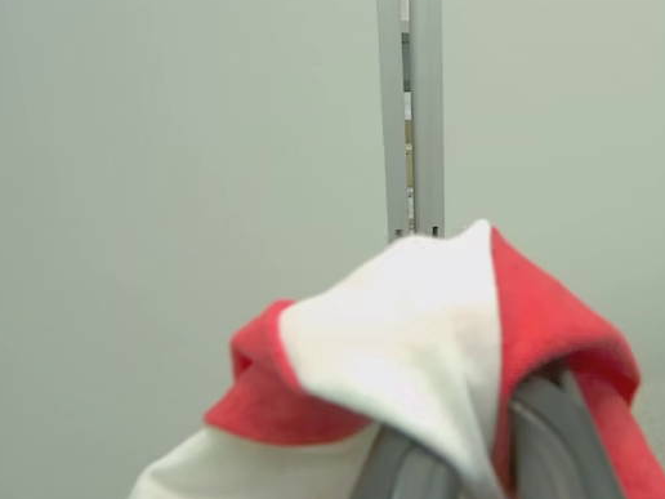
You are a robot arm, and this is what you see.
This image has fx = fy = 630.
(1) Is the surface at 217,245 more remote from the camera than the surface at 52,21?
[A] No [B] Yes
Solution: B
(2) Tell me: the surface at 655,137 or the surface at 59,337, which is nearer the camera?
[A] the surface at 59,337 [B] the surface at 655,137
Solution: A
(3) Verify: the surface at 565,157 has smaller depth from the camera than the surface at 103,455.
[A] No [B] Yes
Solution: A
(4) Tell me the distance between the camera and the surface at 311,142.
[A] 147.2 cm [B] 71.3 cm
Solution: B
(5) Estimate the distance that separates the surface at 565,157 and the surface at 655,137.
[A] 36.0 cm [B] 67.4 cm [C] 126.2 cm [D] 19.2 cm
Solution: D
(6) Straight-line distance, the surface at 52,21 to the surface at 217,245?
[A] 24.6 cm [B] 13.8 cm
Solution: A
